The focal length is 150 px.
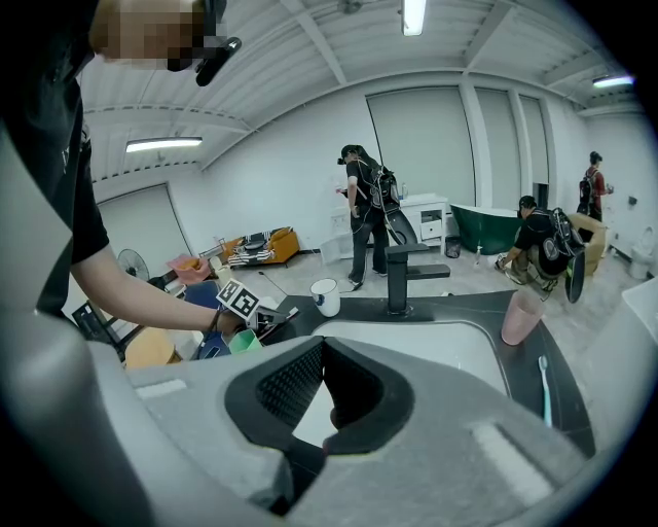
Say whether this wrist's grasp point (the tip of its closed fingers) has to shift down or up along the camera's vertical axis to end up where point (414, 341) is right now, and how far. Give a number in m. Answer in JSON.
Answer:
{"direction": "down", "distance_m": 0.139}

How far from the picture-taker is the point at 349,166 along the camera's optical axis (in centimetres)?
133.9

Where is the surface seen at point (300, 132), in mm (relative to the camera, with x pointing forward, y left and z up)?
(2189, 405, 2176)

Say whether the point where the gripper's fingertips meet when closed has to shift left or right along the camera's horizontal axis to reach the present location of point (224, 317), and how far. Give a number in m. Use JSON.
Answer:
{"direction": "left", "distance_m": 0.232}

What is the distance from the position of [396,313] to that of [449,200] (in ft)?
8.95

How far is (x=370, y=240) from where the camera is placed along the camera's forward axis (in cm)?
264.9

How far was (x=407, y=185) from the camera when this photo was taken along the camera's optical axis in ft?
7.11

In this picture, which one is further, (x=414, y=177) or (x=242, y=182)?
(x=242, y=182)

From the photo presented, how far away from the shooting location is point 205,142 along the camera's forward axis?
2.21 meters

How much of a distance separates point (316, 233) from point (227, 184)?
241.6cm

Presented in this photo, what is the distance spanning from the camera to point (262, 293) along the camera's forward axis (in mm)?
2130

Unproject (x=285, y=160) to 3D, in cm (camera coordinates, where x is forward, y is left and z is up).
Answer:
(248.3, 70.9, 180.8)

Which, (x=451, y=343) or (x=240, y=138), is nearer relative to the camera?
(x=451, y=343)

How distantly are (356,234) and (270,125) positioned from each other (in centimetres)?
264.6

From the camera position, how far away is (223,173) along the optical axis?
2952 millimetres

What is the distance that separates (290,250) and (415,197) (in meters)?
2.33

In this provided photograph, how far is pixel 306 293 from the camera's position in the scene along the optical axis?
75.34 inches

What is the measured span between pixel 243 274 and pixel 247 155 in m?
2.46

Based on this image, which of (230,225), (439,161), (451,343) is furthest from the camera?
(230,225)

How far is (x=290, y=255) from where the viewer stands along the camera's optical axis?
290.1 centimetres

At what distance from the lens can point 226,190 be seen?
10.257ft

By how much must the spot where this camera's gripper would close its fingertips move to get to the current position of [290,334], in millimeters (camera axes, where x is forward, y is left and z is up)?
(310, 91, -161)

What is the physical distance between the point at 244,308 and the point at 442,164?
299.9 centimetres

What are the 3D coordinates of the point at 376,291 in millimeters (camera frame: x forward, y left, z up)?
(1644, -578, -354)

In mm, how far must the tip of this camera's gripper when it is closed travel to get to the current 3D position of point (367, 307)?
369

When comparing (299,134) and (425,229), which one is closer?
(425,229)

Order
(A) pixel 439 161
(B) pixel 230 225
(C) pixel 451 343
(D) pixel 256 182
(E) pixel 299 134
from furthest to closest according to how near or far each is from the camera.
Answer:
1. (B) pixel 230 225
2. (D) pixel 256 182
3. (E) pixel 299 134
4. (A) pixel 439 161
5. (C) pixel 451 343
